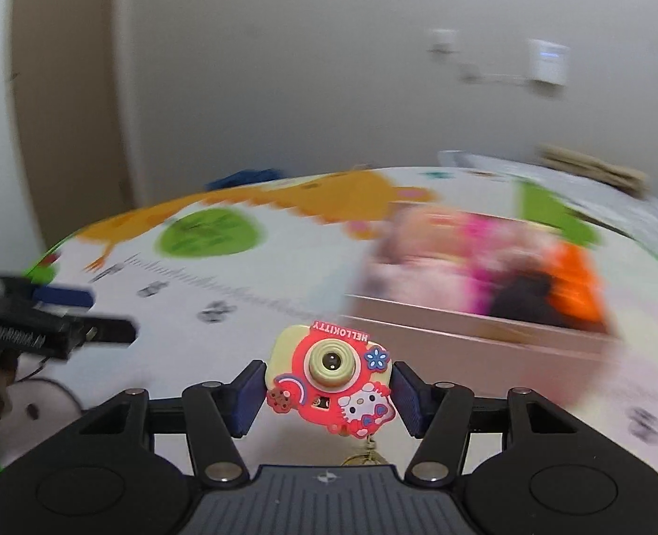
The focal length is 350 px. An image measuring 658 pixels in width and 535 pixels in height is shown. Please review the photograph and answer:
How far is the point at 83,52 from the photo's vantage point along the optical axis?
104.7cm

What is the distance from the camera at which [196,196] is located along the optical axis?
0.568 m

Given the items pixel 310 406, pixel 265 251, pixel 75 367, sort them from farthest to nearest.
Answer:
pixel 265 251, pixel 75 367, pixel 310 406

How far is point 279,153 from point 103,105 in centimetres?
92.5

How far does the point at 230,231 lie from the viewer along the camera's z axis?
1.551 feet

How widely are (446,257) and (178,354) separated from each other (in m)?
0.237

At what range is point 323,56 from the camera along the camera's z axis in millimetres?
1165

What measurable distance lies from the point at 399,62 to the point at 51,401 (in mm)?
1335

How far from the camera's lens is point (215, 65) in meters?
1.272

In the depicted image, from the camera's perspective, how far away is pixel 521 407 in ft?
0.239

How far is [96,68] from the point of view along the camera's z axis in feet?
3.828

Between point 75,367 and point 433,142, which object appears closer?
point 75,367

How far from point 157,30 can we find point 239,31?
46.6 centimetres

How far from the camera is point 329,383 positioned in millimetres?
117

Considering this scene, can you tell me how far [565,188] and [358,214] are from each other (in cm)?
65.5

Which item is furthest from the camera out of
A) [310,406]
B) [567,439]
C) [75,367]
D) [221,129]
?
[221,129]

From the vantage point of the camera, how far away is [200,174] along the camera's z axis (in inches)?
61.39

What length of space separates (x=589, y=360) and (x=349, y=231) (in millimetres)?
335

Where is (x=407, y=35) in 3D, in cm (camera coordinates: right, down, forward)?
(28.2, -84.1, 104.2)

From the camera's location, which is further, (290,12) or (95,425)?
(290,12)

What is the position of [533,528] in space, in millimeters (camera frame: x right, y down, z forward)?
(32, 40, 36)

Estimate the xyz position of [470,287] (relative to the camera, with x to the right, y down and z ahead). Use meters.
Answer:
(0.108, 0.014, 0.253)

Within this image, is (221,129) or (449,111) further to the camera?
(221,129)
